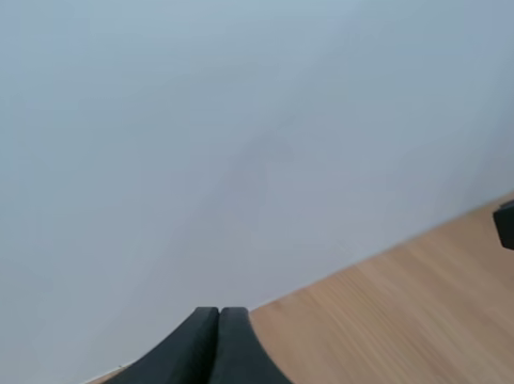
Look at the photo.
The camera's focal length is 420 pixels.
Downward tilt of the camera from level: 33 degrees
